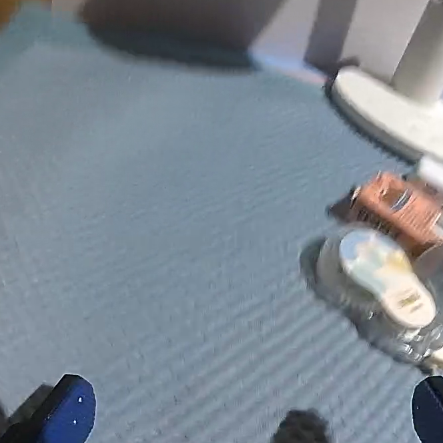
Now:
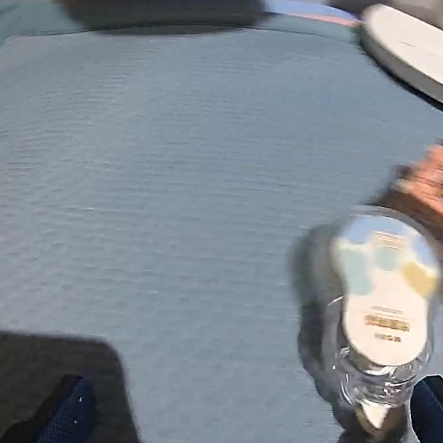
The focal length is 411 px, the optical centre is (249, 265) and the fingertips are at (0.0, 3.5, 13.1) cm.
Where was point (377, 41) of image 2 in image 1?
[343, 95]
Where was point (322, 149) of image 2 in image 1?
[294, 170]
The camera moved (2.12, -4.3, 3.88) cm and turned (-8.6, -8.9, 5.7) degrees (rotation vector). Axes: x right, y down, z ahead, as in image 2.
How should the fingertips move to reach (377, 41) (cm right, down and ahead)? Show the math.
Match in image 1: (343, 95)
Lens distortion: too large to triangulate
Estimated depth ≈ 22.4 cm
Right of the camera ≈ 8.2 cm
Down from the camera ≈ -14.3 cm
Offset = (right, down, depth) − fingertips = (8.2, -14.3, 22.4) − (0.0, 3.5, 13.1) = (8.2, -17.8, 9.3) cm
Between the fingers? no
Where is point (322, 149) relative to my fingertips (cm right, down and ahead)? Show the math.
Match in image 1: (294, 170)
Lens distortion: small
Corrected for the turn = (294, 170) rotated by (8.6, 8.9, -5.7) degrees = (350, 91)
Disparity in y = 91 − 149 = -58 px
Pixels from centre = 91 − 265 = -174 px
Depth = (focal length × move down − pixels from centre × move ahead) / disparity = (411 × (-4.3) − (-174) × 3.88) / (-58) = (-1767.3 − (-675.12)) / (-58) = -1092.18 / (-58) = 18.8 cm
Right of the camera ≈ 3.5 cm
Down from the camera ≈ -5.5 cm
Offset = (right, down, depth) − fingertips = (3.5, -5.5, 18.8) − (0.0, 3.5, 13.1) = (3.5, -9.0, 5.7) cm
Between the fingers? no
